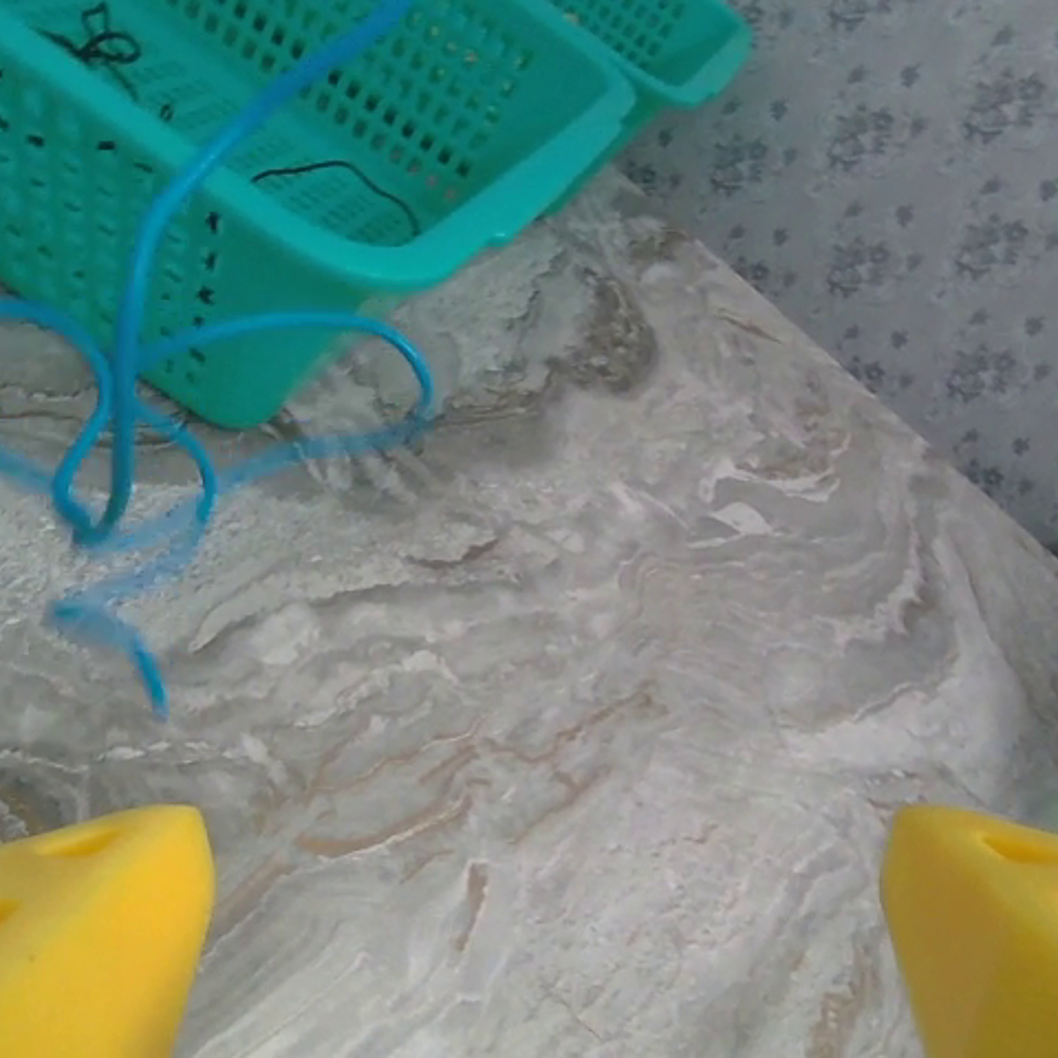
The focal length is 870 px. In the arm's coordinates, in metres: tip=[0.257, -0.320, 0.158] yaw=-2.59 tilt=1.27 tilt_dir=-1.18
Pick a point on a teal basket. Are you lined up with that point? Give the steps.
Teal basket: at (16, 126)
Spot straight below the gripper: below the image
Gap right in the image: about -0.125 m
Gap up in the image: about 0.185 m
Image right, in the arm's axes = (cos(yaw), sin(yaw)) = (cos(-2.59), sin(-2.59)) = (-0.852, -0.524)
Image up, in the arm's axes = (-sin(yaw), cos(yaw)) = (0.524, -0.852)
Move = gap right * image right + gap up * image up = -0.125 * (-0.852, -0.524) + 0.185 * (0.524, -0.852) = (0.203, -0.092) m
New position = tip + move = (0.257, -0.320) + (0.203, -0.092) = (0.460, -0.412) m
Length of the move = sqrt(0.203^2 + (-0.092)^2) = 0.223 m
Lined up (within 0.02 m)? 0.223 >= 0.02, so no
